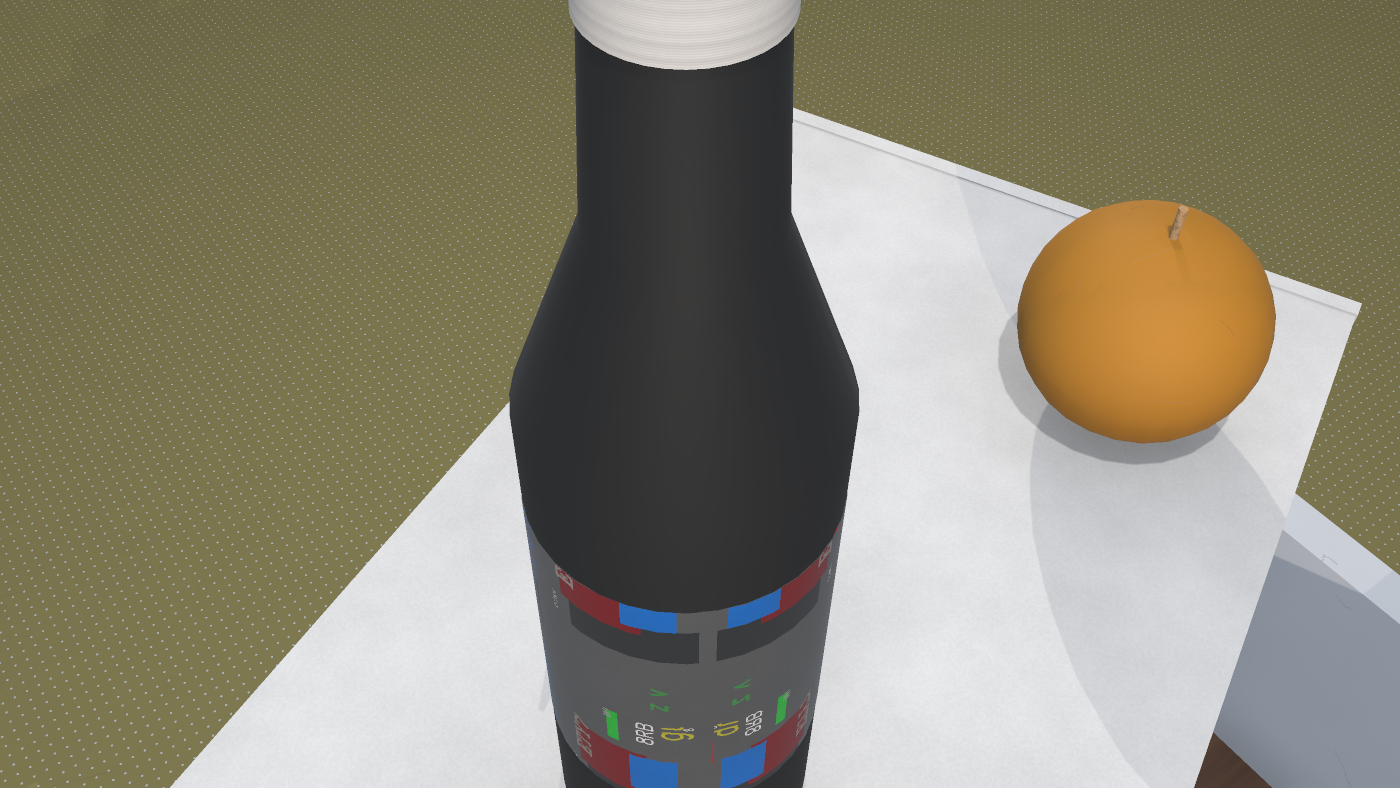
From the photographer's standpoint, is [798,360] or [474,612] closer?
[798,360]

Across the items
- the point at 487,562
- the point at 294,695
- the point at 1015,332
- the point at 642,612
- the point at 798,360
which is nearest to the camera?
the point at 798,360

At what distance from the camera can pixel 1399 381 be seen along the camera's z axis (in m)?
2.096

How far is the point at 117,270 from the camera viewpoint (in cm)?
223.6

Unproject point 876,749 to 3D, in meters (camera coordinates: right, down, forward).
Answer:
(0.044, 0.089, 0.337)

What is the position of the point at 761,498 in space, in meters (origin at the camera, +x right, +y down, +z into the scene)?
(0.010, 0.016, 0.211)

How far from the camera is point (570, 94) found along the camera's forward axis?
8.417ft

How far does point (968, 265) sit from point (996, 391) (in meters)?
0.057

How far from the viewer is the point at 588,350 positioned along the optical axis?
0.202 m

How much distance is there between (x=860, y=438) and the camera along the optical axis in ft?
1.324

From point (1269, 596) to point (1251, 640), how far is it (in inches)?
1.29

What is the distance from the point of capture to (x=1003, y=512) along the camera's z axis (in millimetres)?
386

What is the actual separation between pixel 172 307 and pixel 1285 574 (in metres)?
1.960

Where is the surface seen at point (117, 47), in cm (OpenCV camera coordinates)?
(-114.7, -68.2, 265.4)

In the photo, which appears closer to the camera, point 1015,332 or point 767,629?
point 767,629

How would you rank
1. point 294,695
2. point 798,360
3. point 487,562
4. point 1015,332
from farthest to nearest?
point 1015,332, point 487,562, point 294,695, point 798,360

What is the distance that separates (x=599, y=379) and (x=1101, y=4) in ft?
9.294

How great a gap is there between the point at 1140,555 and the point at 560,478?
21.9cm

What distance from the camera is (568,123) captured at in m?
2.507

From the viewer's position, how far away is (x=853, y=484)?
39.2cm

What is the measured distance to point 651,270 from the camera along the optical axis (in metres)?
0.189

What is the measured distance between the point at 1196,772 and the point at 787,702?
12.8 centimetres
